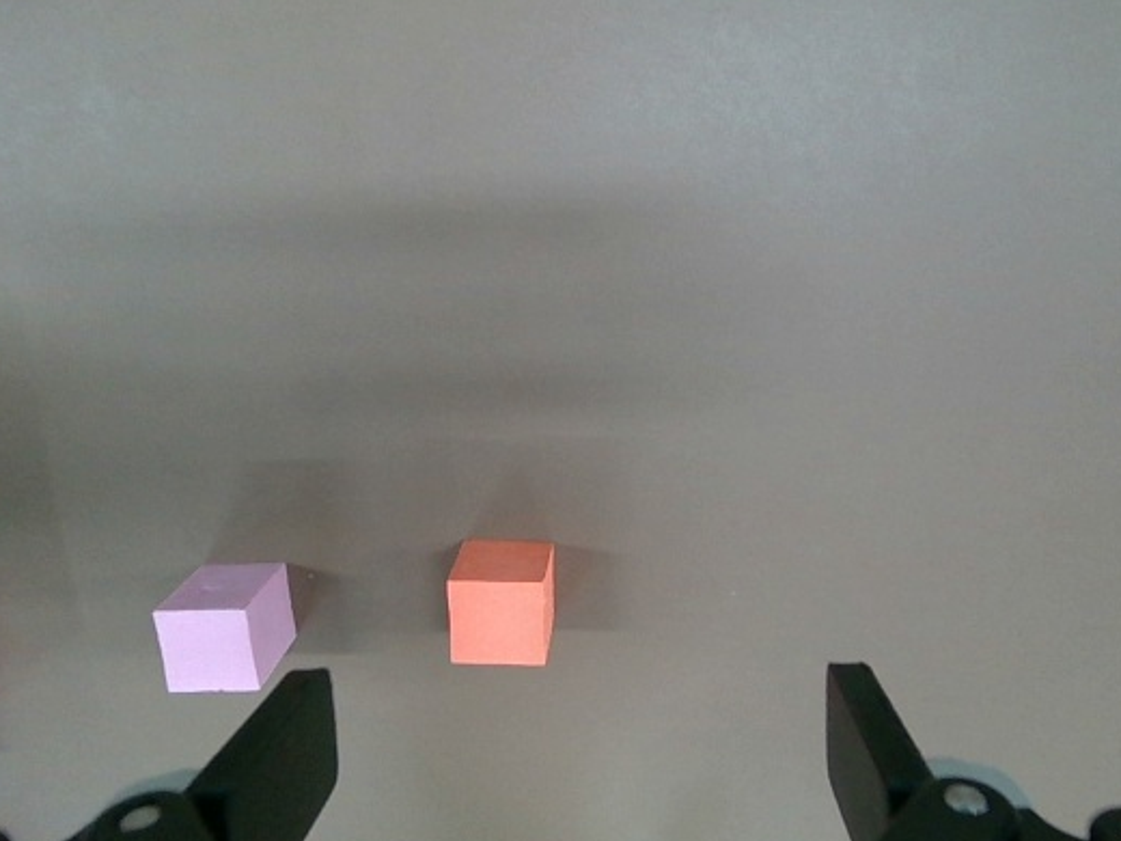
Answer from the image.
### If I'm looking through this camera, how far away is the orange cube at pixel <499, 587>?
52.4 cm

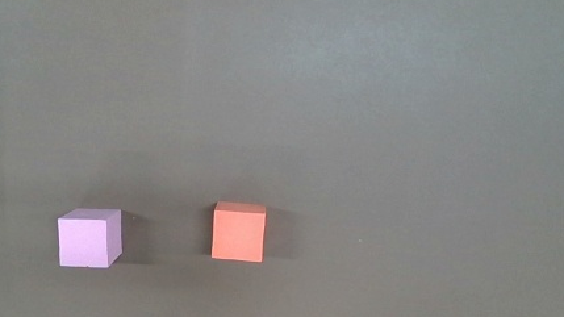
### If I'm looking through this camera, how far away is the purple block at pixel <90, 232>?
61.0 cm

